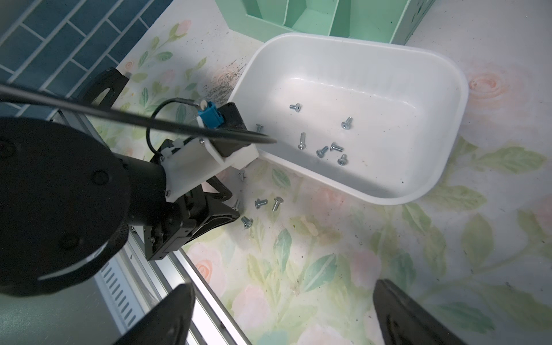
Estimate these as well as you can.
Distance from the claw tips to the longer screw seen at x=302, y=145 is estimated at 20.8 cm.
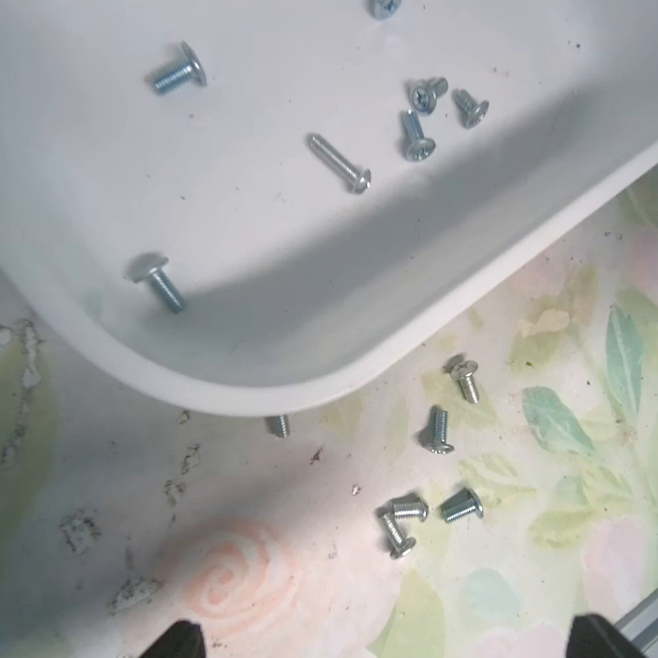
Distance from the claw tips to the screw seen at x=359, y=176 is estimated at 13.4 cm.
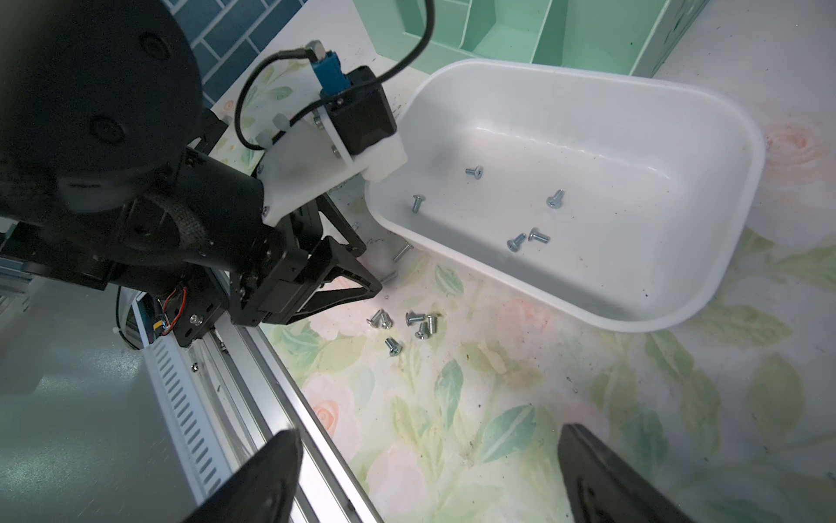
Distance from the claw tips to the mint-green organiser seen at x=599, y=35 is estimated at 33.3 cm.
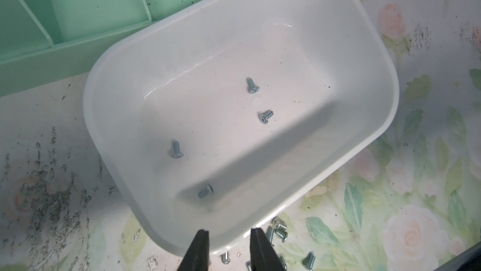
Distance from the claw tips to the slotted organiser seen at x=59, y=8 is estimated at 22.8 cm.
